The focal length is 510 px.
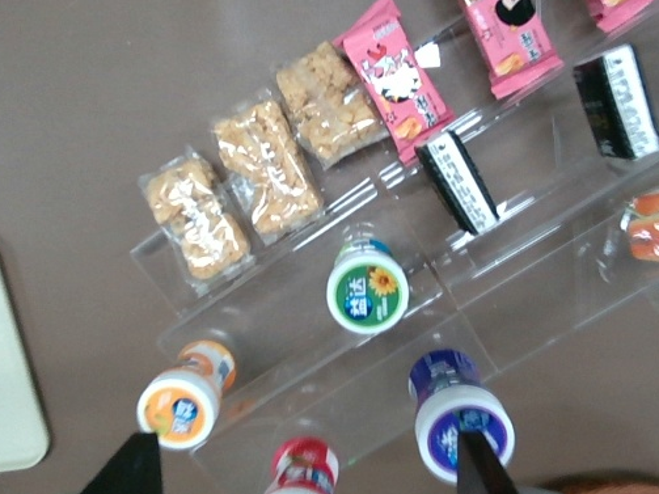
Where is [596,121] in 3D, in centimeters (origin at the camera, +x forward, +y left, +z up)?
(36.4, -19.5, 9.2)

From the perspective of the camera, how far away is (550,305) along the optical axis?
1.634 ft

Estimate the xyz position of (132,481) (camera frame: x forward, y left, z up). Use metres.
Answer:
(0.120, 0.047, -0.056)

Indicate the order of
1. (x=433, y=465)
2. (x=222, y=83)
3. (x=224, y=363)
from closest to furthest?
(x=433, y=465)
(x=224, y=363)
(x=222, y=83)

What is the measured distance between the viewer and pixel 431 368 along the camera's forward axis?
338 millimetres

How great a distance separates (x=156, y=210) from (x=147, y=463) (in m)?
0.360

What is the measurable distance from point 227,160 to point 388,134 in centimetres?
14.5

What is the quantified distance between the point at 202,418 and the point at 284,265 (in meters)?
0.190

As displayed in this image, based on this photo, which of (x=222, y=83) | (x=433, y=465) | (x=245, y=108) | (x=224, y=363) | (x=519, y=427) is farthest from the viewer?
(x=519, y=427)

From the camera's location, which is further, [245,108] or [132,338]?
[132,338]

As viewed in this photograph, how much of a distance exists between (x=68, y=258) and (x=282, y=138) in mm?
265

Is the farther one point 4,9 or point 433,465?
point 4,9

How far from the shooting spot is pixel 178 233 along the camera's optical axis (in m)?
0.460

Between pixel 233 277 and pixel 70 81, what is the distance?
0.250 m

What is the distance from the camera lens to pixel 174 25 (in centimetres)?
48.2

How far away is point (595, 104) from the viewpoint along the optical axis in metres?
0.357

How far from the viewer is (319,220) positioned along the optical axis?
0.458m

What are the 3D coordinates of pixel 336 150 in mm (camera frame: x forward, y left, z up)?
(434, -6, 83)

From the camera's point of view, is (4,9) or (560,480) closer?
(4,9)

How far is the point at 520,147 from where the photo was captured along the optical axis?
478 mm

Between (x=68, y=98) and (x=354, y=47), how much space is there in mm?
288

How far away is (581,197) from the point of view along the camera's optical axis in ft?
1.580

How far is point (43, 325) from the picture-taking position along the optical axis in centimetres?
53.9
